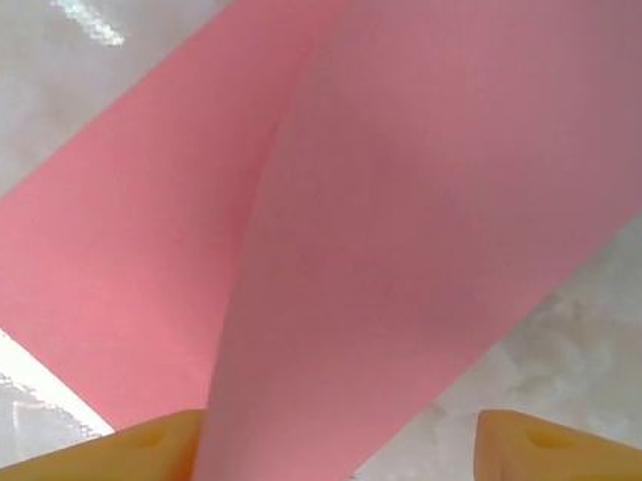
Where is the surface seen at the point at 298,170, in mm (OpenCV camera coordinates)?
(-5, -14, 121)

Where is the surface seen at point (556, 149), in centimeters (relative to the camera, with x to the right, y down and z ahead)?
(5.1, -2.0, 12.7)

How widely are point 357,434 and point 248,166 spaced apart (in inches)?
2.61

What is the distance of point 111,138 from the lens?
0.119 metres

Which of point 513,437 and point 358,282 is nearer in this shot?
point 513,437

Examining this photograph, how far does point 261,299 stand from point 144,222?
0.029 meters

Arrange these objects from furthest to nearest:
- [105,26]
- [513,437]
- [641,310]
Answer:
[641,310] → [105,26] → [513,437]

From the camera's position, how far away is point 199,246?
5.07 inches

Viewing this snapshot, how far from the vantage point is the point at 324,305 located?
0.128 m

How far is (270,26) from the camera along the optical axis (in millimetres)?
119

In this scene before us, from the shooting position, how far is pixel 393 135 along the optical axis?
0.121 metres

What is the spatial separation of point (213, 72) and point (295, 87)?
0.055 ft

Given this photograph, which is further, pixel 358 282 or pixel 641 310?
pixel 641 310

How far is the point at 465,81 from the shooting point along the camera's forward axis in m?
0.120

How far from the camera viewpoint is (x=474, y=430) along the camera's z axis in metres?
0.155

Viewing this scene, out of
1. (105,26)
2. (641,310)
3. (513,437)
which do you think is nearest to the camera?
(513,437)

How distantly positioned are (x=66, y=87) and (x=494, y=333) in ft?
0.347

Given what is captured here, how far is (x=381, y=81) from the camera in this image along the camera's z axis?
11.8 cm

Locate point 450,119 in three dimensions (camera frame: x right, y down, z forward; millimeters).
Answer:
(27, -25, 121)

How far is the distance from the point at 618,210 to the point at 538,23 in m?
0.048

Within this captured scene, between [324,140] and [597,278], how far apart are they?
0.271 ft

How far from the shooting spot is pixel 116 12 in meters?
0.113

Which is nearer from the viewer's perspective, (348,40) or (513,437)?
(513,437)
